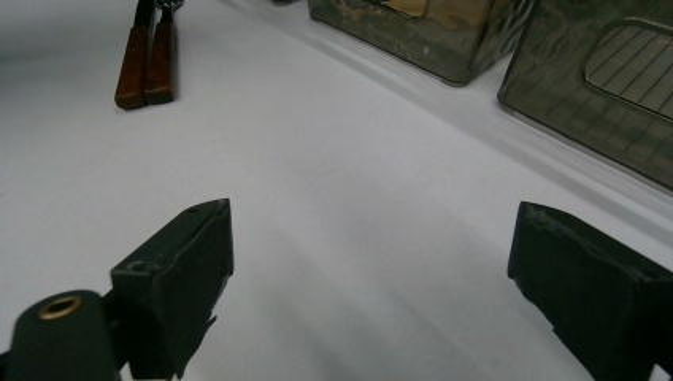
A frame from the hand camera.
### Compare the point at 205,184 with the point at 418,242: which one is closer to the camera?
point at 418,242

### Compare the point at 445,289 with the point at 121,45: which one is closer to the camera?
point at 445,289

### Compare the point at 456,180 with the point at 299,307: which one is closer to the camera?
point at 299,307

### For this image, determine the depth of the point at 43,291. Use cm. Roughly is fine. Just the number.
14

